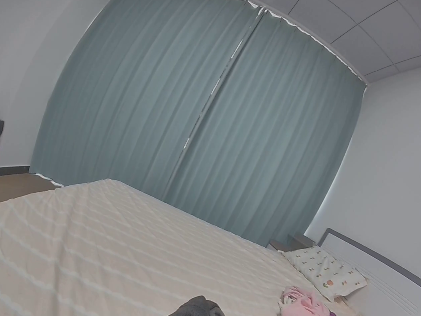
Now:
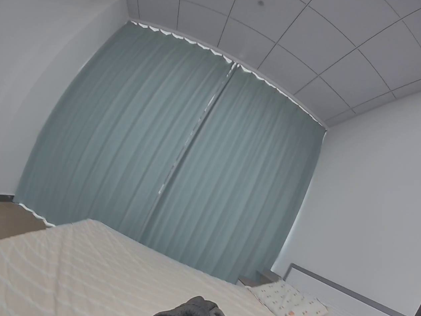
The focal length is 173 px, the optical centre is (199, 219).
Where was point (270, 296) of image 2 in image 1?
[305, 262]
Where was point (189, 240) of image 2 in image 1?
[218, 199]
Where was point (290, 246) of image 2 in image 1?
[326, 209]
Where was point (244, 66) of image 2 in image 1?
[273, 11]
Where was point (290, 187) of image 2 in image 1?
[328, 144]
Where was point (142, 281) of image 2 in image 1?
[169, 242]
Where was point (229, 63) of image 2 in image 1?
[255, 8]
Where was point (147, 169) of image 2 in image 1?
[169, 122]
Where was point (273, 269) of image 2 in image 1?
[306, 234]
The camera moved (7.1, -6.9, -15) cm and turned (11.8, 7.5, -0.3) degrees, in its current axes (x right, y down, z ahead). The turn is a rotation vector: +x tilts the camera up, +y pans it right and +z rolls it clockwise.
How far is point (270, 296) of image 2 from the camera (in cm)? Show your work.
Same point in image 1: (305, 262)
Lens distortion: too large to triangulate
Estimated depth ≈ 144.0 cm
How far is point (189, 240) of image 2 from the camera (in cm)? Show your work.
Same point in image 1: (218, 199)
Lens distortion: small
Corrected for the turn = (218, 199) rotated by (-11.8, -7.5, 0.3) degrees = (195, 235)
Disparity in x = 195 - 189 = 6 px, too small to triangulate
Estimated depth ≈ 188.2 cm
